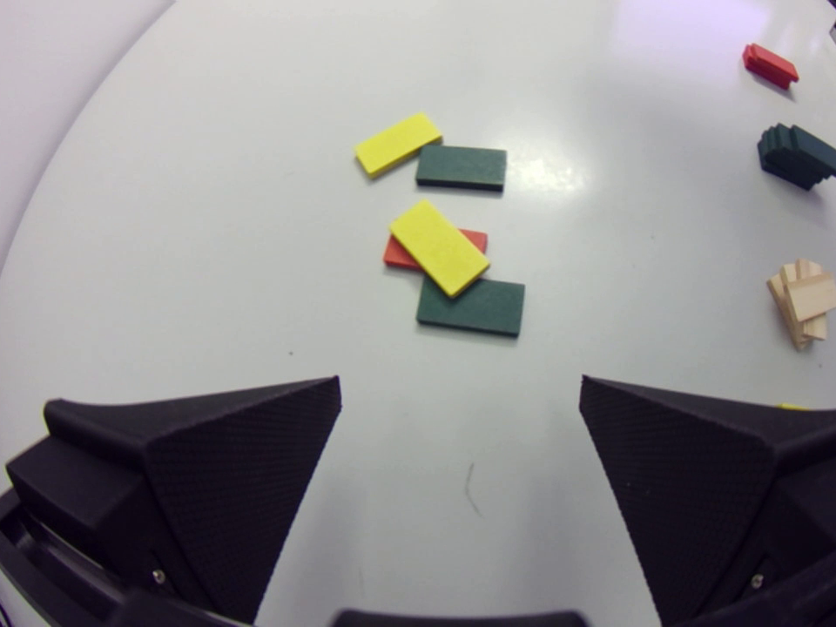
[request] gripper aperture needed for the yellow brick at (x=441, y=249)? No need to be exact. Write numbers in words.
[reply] Two centimetres.
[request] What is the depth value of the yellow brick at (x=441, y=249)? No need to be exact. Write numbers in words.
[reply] Sixteen centimetres.
